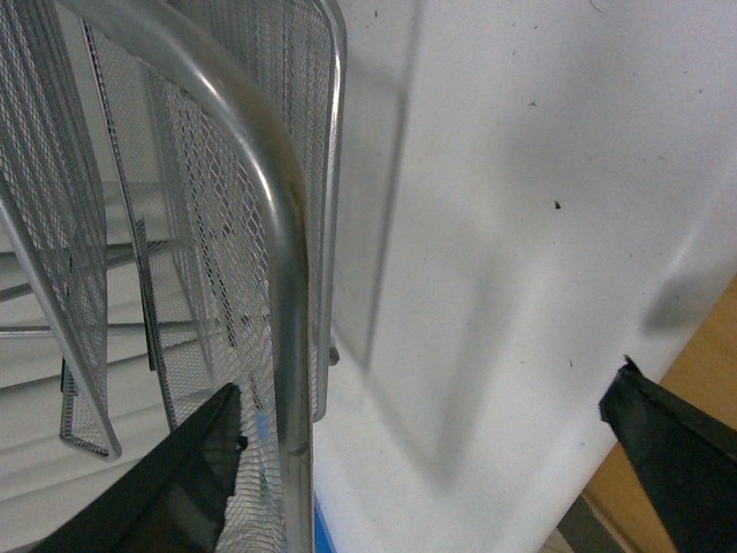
<question>How far is the rack at column 276, row 265 from me, looking through this camera?
Options: 53 millimetres | 75 millimetres</question>
<answer>75 millimetres</answer>
<question>Is point column 503, row 107 more in the foreground than point column 513, row 404?
Options: Yes | No</question>
<answer>Yes</answer>
<question>Estimate the real-world distance between the rack at column 276, row 265 and point column 648, row 338.
Options: 225 millimetres | 150 millimetres | 339 millimetres | 100 millimetres</question>
<answer>100 millimetres</answer>
<question>Depth ordering question: point column 699, row 98 in front of point column 514, row 51 relative to the camera?
Options: Yes | No</question>
<answer>Yes</answer>
